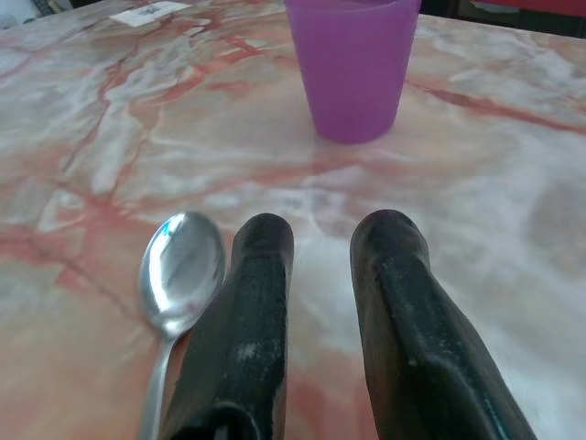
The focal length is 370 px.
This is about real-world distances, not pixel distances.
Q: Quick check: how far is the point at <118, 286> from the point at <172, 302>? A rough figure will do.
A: 4 centimetres
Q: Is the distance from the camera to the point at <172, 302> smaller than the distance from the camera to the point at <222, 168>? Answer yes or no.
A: Yes
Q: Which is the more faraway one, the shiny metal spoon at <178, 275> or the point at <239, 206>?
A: The point at <239, 206>
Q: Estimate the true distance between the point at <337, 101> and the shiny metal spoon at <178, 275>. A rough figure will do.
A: 11 centimetres
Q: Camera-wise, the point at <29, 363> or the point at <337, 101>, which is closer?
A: The point at <29, 363>
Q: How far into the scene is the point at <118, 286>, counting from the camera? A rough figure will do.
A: 16 centimetres
